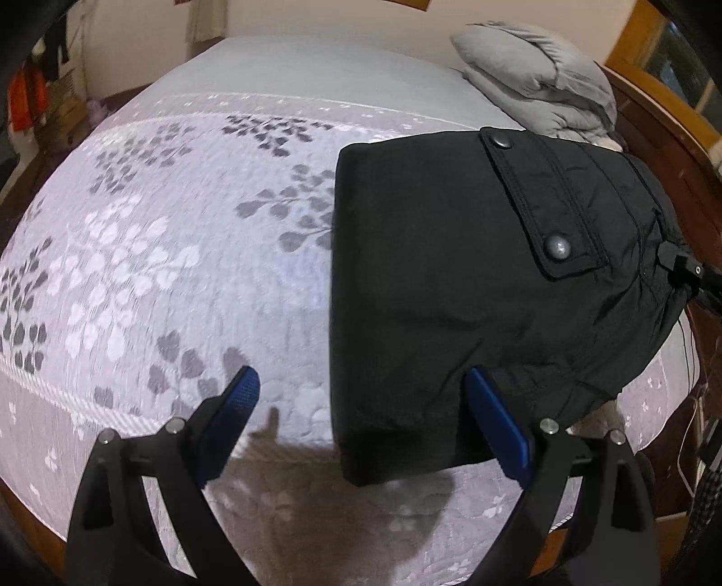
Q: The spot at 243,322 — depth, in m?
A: About 0.198 metres from the camera.
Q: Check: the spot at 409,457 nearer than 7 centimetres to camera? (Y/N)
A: N.
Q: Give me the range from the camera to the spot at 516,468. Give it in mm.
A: Roughly 62 millimetres.
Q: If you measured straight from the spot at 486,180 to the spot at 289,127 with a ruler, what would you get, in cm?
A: roughly 36.2 centimetres
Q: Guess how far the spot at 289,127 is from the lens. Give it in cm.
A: Looks like 37.8 centimetres.
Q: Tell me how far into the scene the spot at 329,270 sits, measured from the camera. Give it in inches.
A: Looks like 9.6 inches.
